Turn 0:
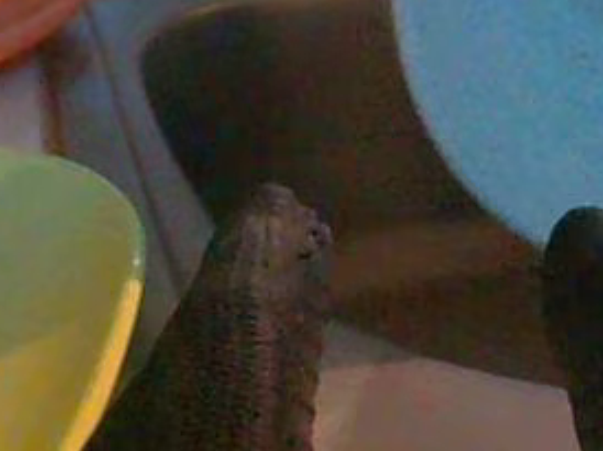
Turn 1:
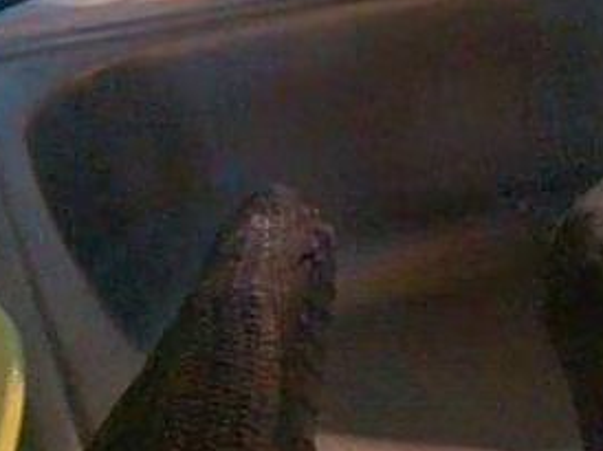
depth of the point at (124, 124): 0.43 m
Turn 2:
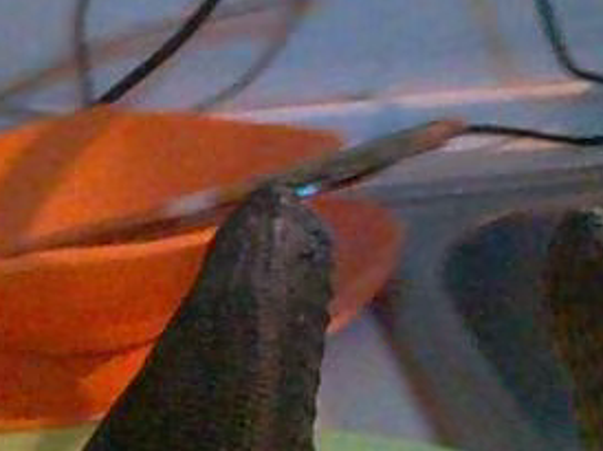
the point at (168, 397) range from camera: 0.07 m
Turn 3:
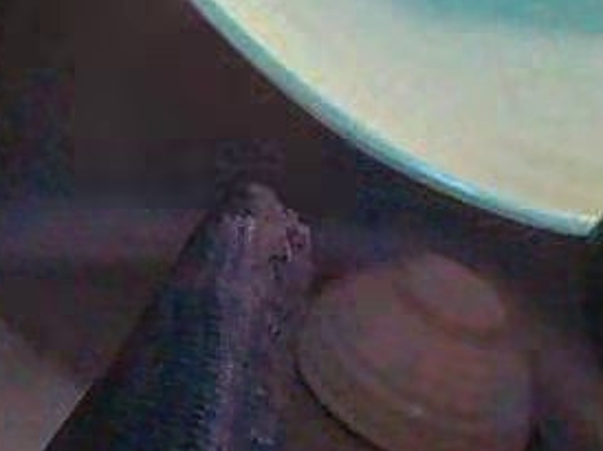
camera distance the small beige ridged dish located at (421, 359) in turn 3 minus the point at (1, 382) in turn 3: 0.33 m
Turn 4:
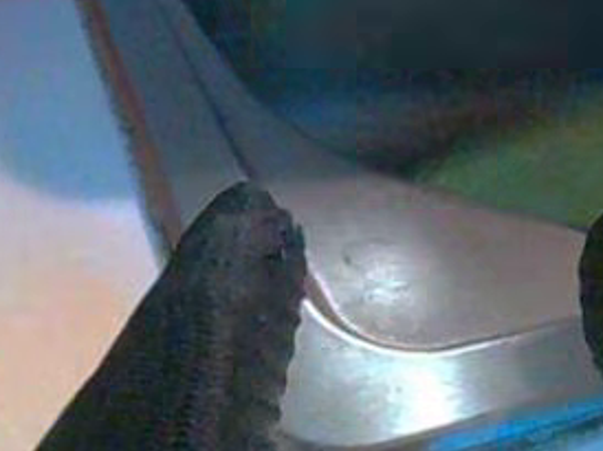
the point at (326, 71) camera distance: 0.52 m
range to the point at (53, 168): 0.21 m
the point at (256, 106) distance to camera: 0.24 m
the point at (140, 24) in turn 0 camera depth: 0.40 m
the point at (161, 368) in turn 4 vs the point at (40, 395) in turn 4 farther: The point at (40, 395) in turn 4
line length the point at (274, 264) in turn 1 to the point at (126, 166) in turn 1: 0.36 m
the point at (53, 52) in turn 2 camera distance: 0.49 m
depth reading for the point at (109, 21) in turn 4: 0.27 m
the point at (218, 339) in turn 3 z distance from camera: 0.07 m
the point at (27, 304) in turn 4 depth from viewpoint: 0.16 m
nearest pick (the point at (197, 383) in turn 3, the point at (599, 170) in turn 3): The point at (197, 383) in turn 3
